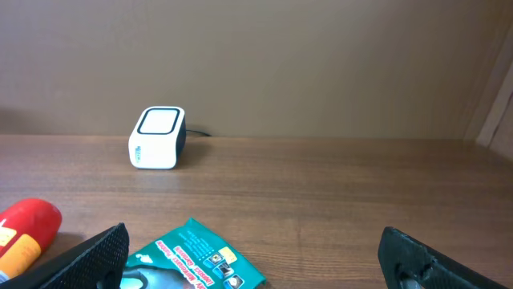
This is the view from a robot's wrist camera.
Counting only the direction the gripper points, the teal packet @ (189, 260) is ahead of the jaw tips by 13.2 centimeters.
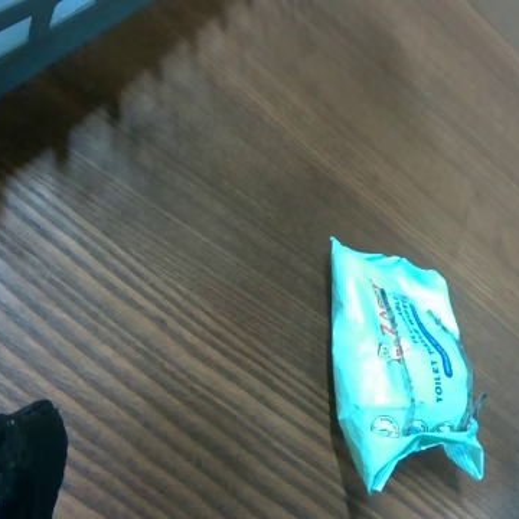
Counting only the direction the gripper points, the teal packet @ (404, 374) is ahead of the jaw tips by 9.3 centimeters.
